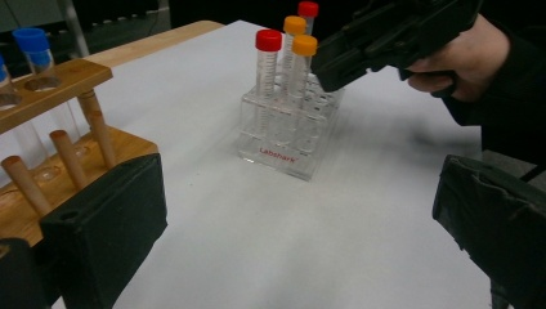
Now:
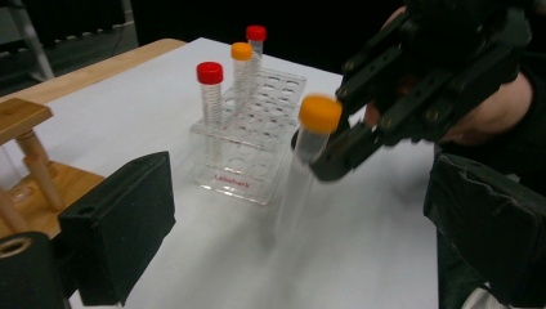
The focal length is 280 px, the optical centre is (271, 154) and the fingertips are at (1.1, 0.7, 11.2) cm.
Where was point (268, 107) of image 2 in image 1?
[317, 84]
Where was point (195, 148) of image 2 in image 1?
[243, 118]
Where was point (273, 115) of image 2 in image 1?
[323, 91]
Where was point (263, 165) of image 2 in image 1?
[310, 140]
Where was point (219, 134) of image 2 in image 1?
[270, 105]
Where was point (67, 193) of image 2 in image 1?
[121, 154]
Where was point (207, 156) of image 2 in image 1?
[254, 127]
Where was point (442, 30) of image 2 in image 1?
out of view
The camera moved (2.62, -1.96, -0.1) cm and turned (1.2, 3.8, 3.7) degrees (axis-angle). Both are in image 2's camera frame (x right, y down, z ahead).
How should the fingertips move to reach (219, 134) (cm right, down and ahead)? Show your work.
In image 1: (270, 105)
Lens distortion: small
Corrected for the turn = (270, 105) rotated by (-1.2, -3.8, -3.7) degrees = (248, 112)
Disparity in x = 248 - 219 = 29 px
Pixels from centre = 248 - 271 = -23 px
Depth = (focal length × move right - pixels from centre × move ahead) / disparity = (280 × 2.62 - (-23) × (-0.1)) / 29 = (733.6 - 2.3) / 29 = 731.3 / 29 = 25.2 cm
Right of the camera = (x - centre x) × depth / focal length = (219 - 271) × 25.2 / 280 = -4.7 cm
Down from the camera = (y - centre y) × depth / focal length = (134 - 154) × 25.2 / 280 = -1.8 cm
Offset = (right, down, depth) - fingertips = (-4.7, -1.8, 25.2) - (1.1, 0.7, 11.2) = (-5.8, -2.5, 14.0) cm
Between the fingers? no
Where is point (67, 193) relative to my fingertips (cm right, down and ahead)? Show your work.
In image 1: (121, 154)
Lens distortion: small
Corrected for the turn = (121, 154) rotated by (-1.2, -3.8, -3.7) degrees = (97, 171)
Disparity in x = 97 - 67 = 30 px
Pixels from centre = 97 - 271 = -174 px
Depth = (focal length × move right - pixels from centre × move ahead) / disparity = (280 × 2.62 - (-174) × (-0.1)) / 30 = (733.6 - 17.4) / 30 = 716.2 / 30 = 23.9 cm
Right of the camera ≈ -17.6 cm
Down from the camera ≈ 3.4 cm
Offset = (right, down, depth) - fingertips = (-17.6, 3.4, 23.9) - (1.1, 0.7, 11.2) = (-18.7, 2.7, 12.7) cm
Between the fingers? no
